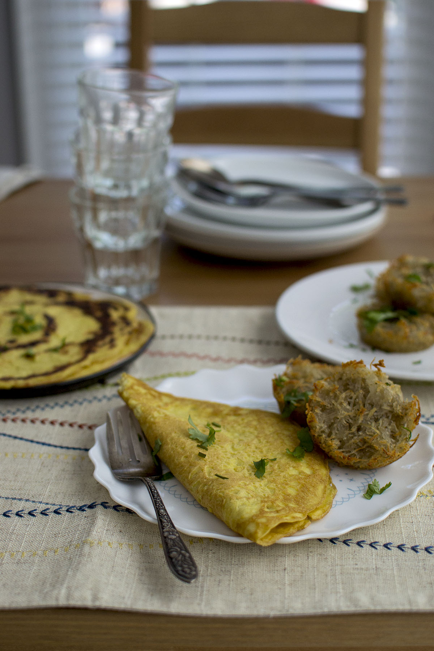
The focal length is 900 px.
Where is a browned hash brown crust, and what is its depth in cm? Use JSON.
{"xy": [362, 416], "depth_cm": 53.0}
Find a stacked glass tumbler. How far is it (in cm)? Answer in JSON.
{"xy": [122, 177], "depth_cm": 76.6}
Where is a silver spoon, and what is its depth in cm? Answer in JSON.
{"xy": [263, 187], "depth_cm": 89.5}
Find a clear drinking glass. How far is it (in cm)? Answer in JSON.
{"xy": [120, 239], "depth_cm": 78.3}
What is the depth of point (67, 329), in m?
0.68
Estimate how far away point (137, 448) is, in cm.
55.1
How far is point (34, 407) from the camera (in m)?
0.62
